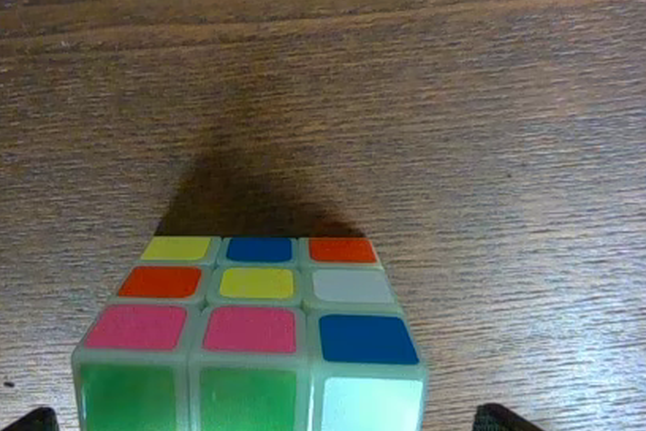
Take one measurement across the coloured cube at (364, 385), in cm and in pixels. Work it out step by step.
True span ≈ 1.7 cm
Edges: (313, 385), (425, 386)
Apparent span = √((425 − 313)² + (386 − 385)²) = 112 px
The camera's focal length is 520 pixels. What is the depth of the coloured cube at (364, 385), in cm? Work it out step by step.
Distance = focal length × true span / apparent span = 520 × 1.7 / 112 = 7.9 cm
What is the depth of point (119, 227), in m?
0.134
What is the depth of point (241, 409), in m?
0.081
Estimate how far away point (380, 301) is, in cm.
9.6
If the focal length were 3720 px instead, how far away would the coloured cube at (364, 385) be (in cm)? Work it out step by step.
Distance = focal length × true span / apparent span = 3720 × 1.7 / 112 = 56.5 cm
